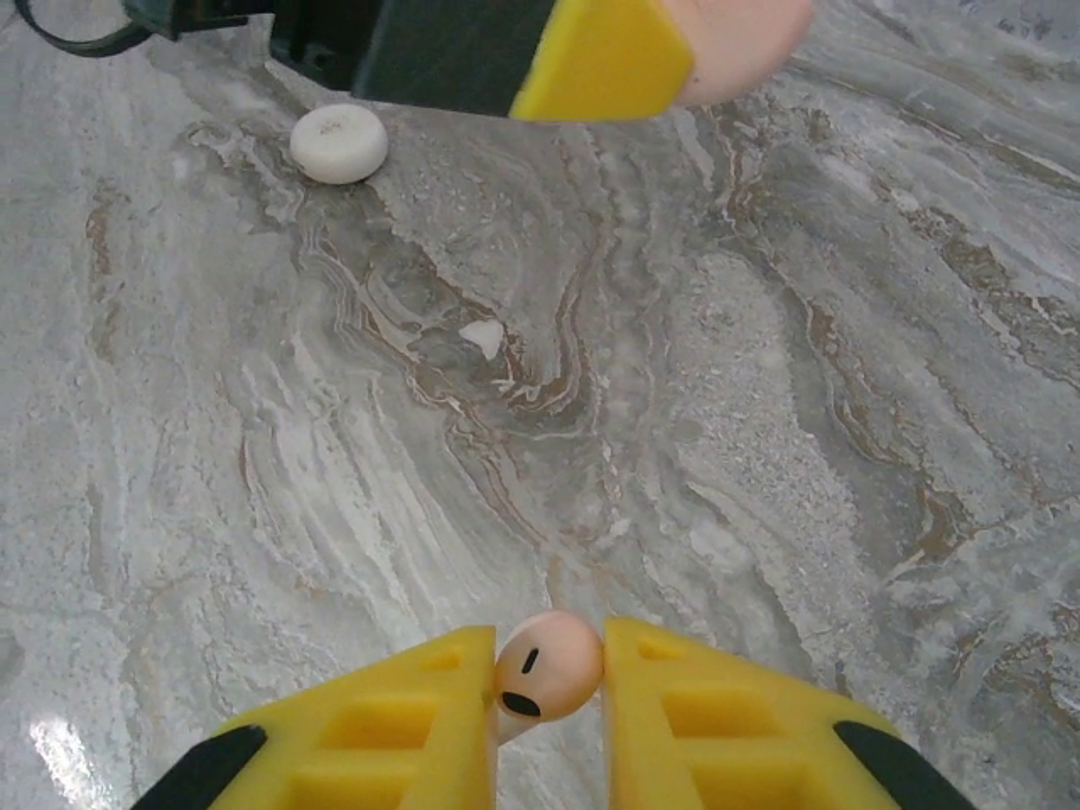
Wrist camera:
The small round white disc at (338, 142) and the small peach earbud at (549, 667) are 31.4 centimeters apart.
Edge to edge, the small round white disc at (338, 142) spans 5.0 centimeters.
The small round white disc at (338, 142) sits 33.1 centimeters from the camera.
